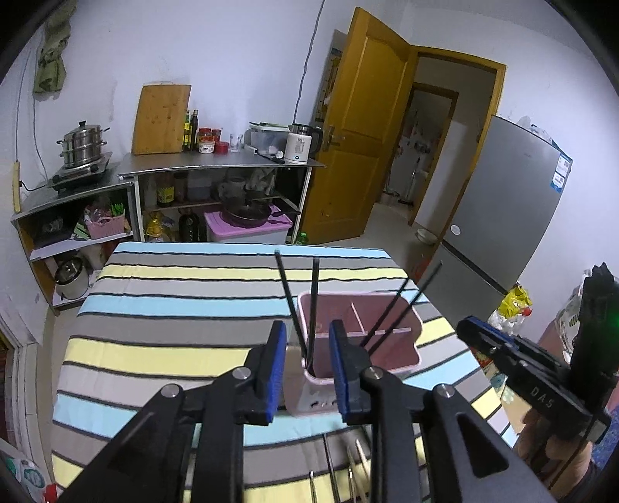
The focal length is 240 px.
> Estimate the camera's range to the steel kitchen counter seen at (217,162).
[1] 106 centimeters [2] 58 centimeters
1
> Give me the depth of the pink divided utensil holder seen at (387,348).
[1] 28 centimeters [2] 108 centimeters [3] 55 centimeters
1
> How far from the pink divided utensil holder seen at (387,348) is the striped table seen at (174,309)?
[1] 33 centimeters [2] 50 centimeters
1
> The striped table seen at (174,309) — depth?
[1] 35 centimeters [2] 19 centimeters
1
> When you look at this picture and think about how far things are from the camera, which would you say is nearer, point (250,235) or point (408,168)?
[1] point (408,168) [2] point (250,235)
2
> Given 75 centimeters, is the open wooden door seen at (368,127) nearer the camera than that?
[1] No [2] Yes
1
